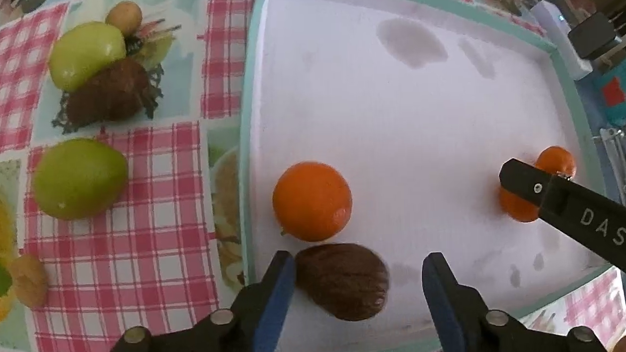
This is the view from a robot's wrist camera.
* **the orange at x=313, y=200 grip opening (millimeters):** 34
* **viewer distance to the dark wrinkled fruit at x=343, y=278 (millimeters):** 120
